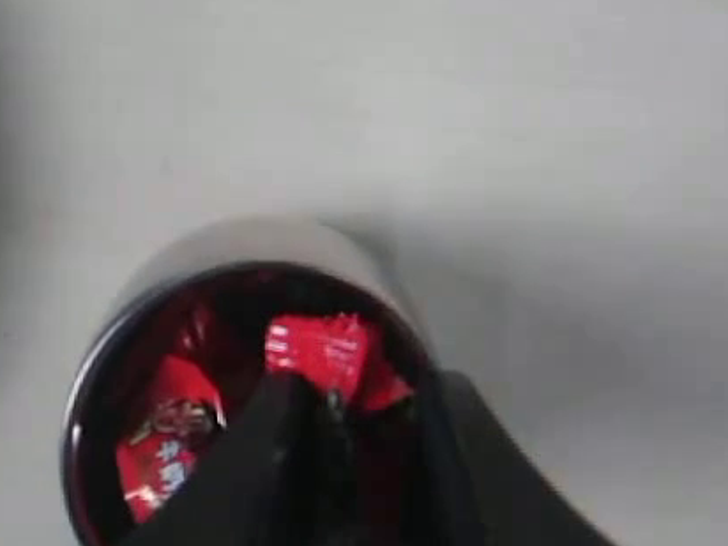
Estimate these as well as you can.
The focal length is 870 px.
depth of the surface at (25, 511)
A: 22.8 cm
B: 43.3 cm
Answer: A
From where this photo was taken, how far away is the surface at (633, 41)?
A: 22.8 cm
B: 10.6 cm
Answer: A
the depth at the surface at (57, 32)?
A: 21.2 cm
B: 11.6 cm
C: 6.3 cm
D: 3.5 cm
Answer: A
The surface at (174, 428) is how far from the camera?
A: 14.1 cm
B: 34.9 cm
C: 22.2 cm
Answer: A
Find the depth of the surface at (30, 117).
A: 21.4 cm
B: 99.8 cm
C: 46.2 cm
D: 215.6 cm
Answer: A
